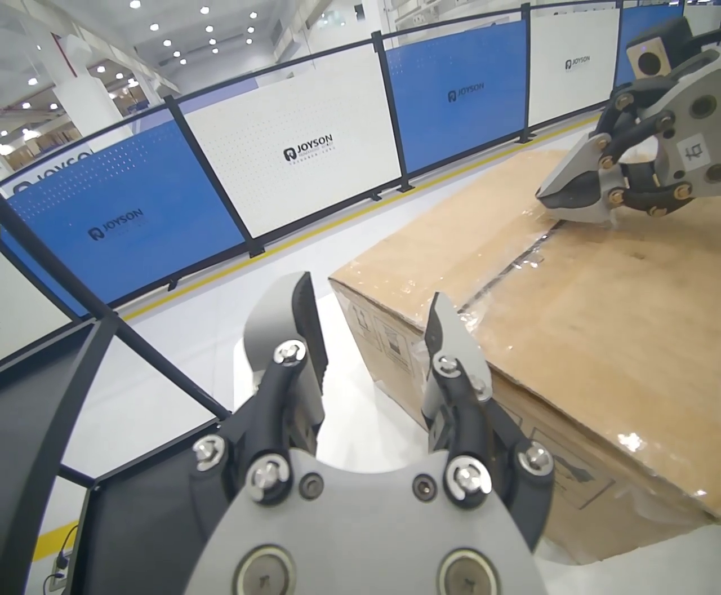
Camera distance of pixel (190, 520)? 46.3 cm
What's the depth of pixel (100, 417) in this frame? 125.4 cm
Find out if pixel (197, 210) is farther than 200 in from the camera no
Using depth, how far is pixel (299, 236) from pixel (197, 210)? 77.5 cm
